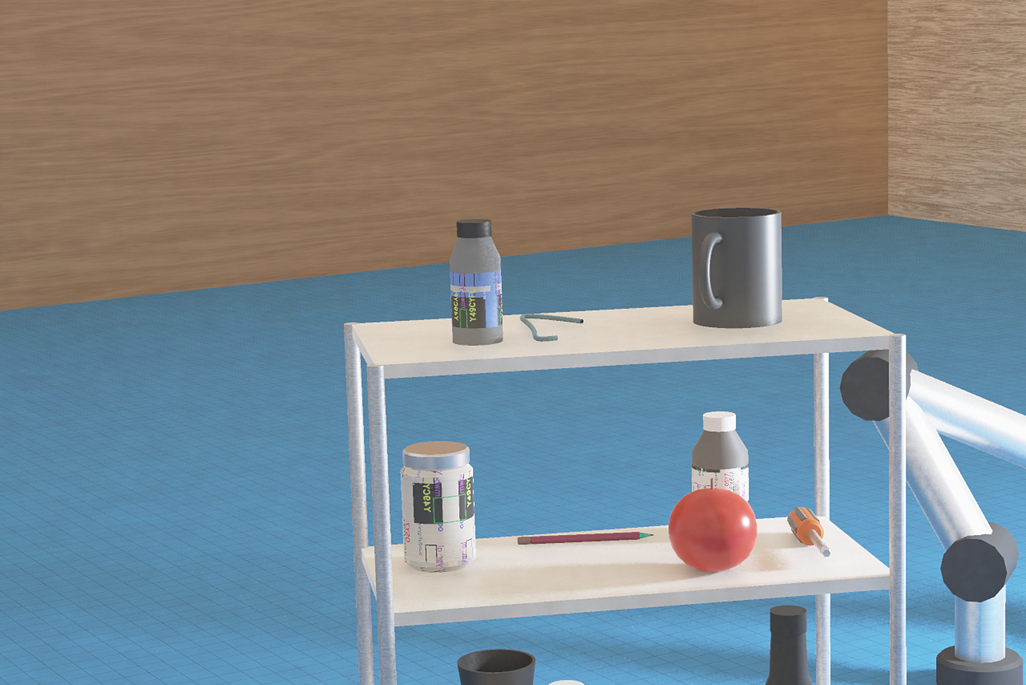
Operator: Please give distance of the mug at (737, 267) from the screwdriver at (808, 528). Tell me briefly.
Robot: ~0.26 m
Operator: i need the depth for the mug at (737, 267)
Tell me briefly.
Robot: About 1.95 m.
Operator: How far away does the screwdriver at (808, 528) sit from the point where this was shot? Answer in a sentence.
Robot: It's 2.03 m away.
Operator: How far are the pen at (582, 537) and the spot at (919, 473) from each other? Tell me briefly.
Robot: Around 0.41 m.
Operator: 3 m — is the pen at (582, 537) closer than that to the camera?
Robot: Yes.
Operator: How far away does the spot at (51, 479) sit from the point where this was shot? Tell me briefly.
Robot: Roughly 3.42 m from the viewpoint.
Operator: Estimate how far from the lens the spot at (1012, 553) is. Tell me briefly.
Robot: 2.29 m or so.
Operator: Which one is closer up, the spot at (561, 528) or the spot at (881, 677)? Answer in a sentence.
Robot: The spot at (881, 677) sits closer.
